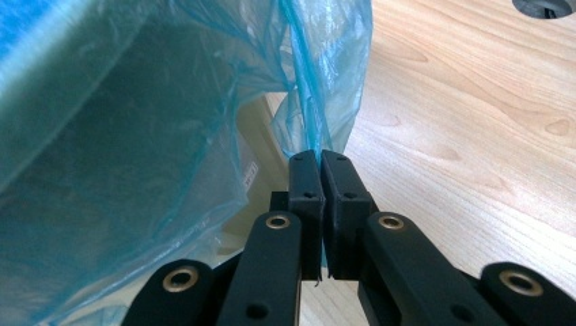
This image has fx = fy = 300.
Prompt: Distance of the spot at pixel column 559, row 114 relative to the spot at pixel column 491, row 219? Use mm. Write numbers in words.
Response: Ninety-three millimetres

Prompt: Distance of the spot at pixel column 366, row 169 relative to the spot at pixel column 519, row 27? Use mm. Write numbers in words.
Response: One hundred seventy-five millimetres

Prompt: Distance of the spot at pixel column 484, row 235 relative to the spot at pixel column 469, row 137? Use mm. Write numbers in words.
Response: Seventy-two millimetres

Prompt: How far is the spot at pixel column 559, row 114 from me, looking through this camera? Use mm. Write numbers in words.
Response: Two hundred nine millimetres

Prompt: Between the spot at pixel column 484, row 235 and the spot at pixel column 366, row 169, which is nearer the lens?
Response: The spot at pixel column 484, row 235

